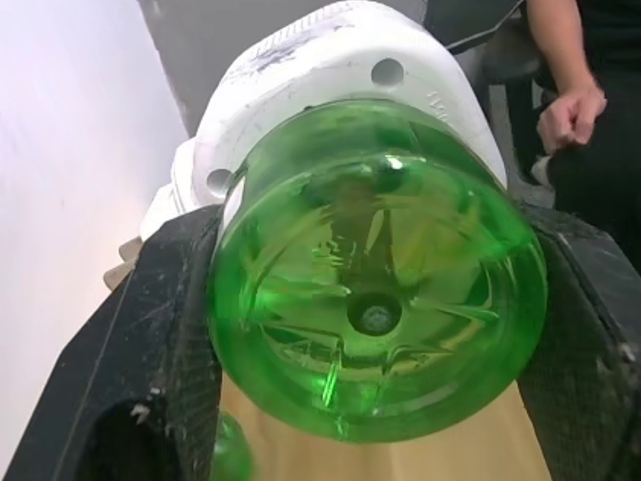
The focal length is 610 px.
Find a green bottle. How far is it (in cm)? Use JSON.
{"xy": [378, 293], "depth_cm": 7.7}
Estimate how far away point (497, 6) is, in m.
0.207
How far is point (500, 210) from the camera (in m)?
0.071
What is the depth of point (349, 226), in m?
0.074
